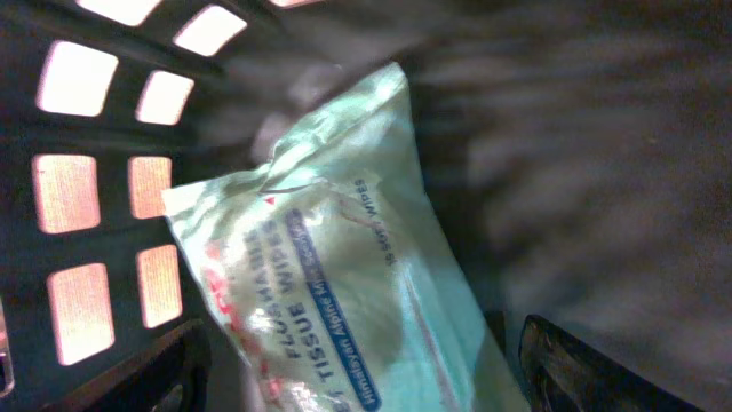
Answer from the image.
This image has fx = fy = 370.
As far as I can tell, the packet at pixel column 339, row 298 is 3.3 inches from the camera.
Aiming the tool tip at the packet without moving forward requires 0.2 inches left and 0.7 inches up.
